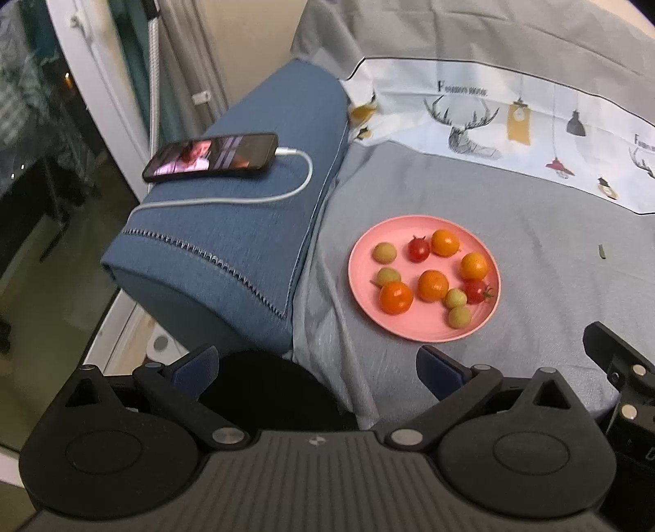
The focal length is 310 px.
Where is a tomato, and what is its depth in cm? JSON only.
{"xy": [396, 298], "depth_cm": 33.5}
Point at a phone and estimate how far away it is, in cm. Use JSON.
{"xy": [242, 154], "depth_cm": 31.0}
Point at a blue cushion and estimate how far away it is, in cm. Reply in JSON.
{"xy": [237, 259], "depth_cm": 26.7}
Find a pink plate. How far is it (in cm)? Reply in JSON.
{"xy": [424, 322], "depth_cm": 34.0}
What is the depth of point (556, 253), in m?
0.37
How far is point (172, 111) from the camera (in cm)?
68.3
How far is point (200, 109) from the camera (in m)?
0.72
